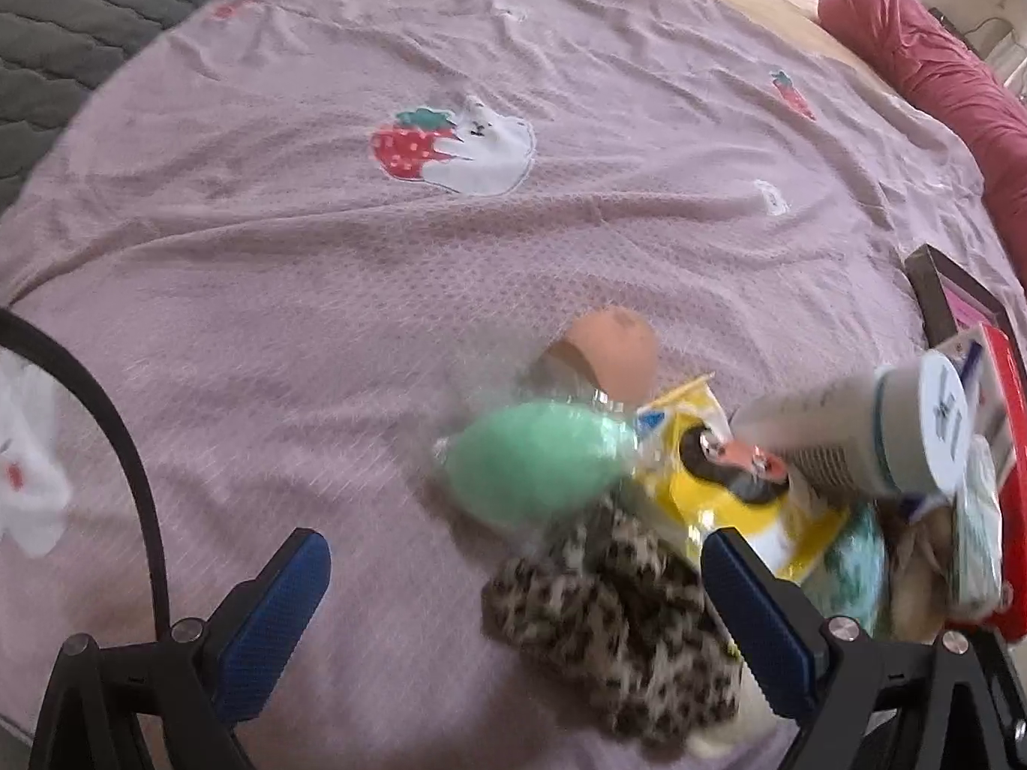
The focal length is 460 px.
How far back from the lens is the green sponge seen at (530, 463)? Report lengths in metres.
The green sponge seen at (530, 463) sits about 0.138 m away.
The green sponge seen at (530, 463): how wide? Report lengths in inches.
I'd put it at 1.5 in.
